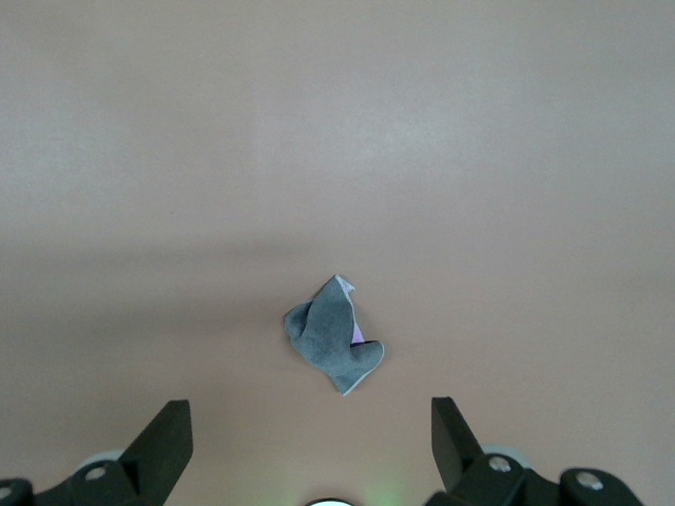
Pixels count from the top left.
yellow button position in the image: No yellow button visible
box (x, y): No box in this image
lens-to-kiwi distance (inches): No kiwi visible
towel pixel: (330,335)
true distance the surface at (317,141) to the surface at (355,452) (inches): 20.6
